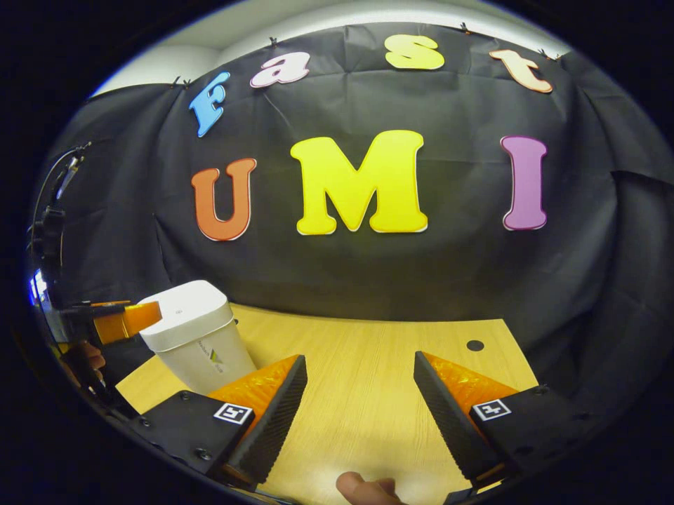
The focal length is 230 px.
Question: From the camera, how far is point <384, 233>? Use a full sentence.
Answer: Seen from the camera, point <384, 233> lies at a depth of 0.603 m.

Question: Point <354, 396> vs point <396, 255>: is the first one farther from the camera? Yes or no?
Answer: no

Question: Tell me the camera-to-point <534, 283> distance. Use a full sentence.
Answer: In this image, the depth of point <534, 283> is roughly 0.502 m.

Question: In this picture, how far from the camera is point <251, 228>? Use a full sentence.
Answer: The z-distance from the camera to point <251, 228> is 0.716 m.

